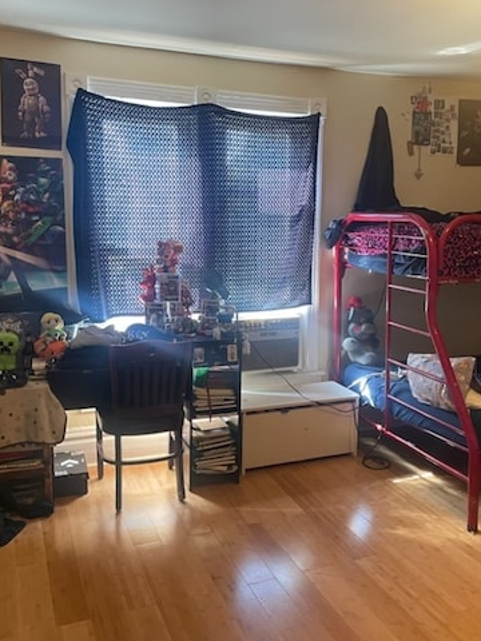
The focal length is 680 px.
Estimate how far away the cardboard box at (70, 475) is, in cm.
346.3
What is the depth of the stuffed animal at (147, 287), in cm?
362.7
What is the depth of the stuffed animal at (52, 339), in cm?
338.7
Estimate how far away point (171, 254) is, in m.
3.662
